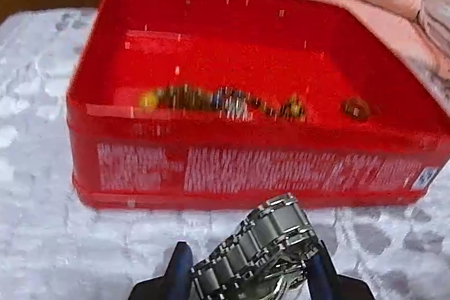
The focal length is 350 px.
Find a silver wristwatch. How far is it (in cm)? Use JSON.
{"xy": [244, 277], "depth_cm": 10.8}
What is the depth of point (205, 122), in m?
0.15
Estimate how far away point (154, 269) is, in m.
0.17
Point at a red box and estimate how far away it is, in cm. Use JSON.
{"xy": [158, 32], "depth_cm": 34.1}
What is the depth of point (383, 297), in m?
0.18
